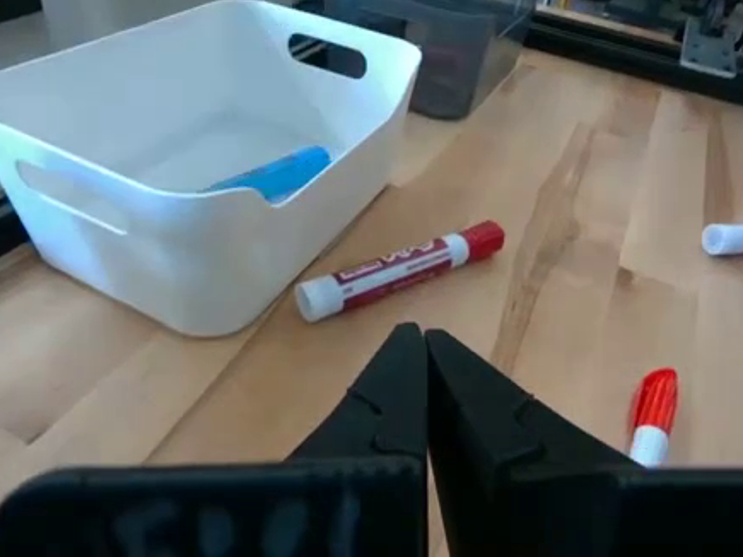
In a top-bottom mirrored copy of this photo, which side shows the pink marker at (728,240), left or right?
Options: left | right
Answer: right
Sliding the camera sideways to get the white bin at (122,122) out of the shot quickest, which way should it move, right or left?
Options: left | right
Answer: right
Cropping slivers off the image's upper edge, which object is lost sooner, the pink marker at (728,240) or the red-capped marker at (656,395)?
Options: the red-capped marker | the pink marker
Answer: the pink marker
